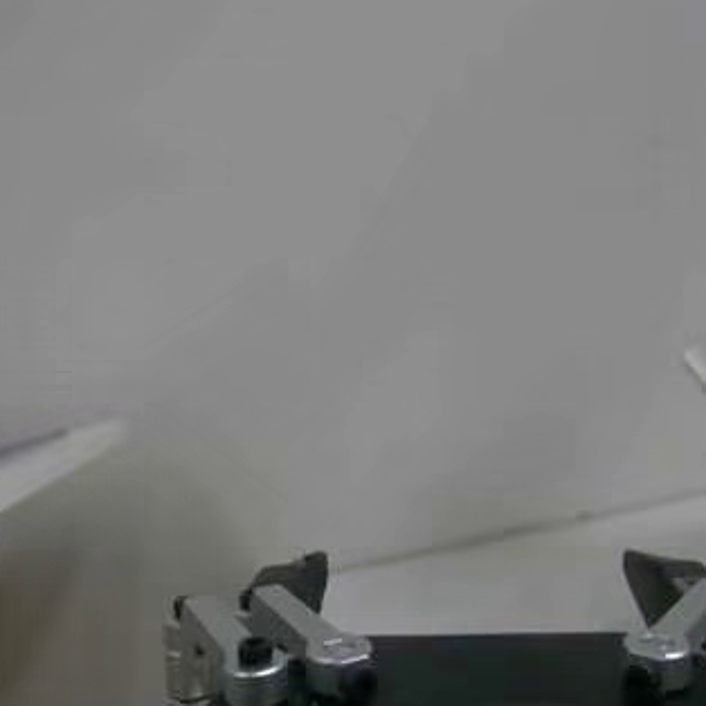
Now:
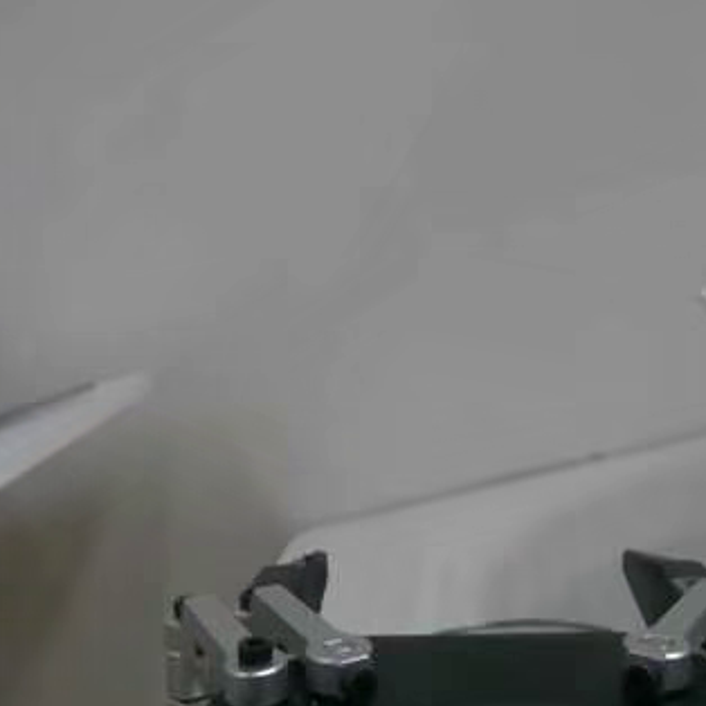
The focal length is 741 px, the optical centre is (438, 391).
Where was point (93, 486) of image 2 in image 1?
[63, 536]
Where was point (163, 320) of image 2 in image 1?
[142, 367]
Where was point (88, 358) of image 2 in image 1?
[65, 404]
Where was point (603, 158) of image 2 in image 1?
[591, 217]
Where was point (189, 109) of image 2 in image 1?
[178, 157]
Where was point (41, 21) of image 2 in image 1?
[34, 68]
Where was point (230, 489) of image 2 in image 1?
[204, 542]
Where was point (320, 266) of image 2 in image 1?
[304, 317]
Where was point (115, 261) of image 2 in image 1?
[97, 307]
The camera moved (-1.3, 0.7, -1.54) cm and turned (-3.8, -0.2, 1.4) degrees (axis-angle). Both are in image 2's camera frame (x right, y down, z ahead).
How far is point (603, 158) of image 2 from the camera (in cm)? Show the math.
In image 1: (591, 217)
Lens distortion: small
Without the rotation = (591, 217) rotated by (3.8, 0.2, -1.4) degrees = (592, 160)
Parallax in x = 592 - 603 = -11 px
Pixels from centre = 592 - 438 = 154 px
Depth = (focal length · move right - pixels from centre · move ahead) / parallax = (741 · (-1.3) - 154 · (-1.54)) / (-11) = (-963.3 - (-237.16)) / (-11) = -726.14 / (-11) = 66.0 cm
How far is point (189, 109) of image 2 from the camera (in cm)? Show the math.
In image 1: (178, 157)
Lens distortion: small
Without the rotation = (178, 157) rotated by (3.8, 0.2, -1.4) degrees = (168, 109)
Parallax in x = 168 - 189 = -21 px
Pixels from centre = 168 - 438 = -270 px
Depth = (focal length · move right - pixels from centre · move ahead) / parallax = (741 · (-1.3) - (-270) · (-1.54)) / (-21) = (-963.3 - 415.8) / (-21) = -1379.1 / (-21) = 65.7 cm
